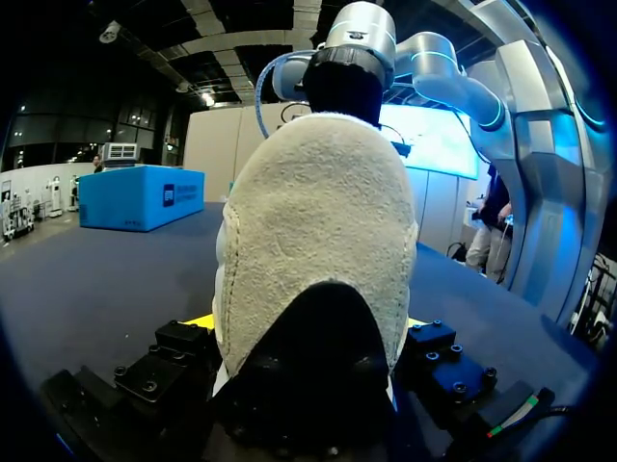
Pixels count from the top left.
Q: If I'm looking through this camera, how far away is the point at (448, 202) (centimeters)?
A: 210 cm from the camera.
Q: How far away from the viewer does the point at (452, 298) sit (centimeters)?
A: Estimated at 19 cm.
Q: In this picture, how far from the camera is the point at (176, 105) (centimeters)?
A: Roughly 398 cm from the viewpoint.
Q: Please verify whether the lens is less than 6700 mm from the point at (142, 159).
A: yes
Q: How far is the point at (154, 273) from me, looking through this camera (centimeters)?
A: It's roughly 19 cm from the lens.
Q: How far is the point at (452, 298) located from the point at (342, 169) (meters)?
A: Close to 0.23 m.
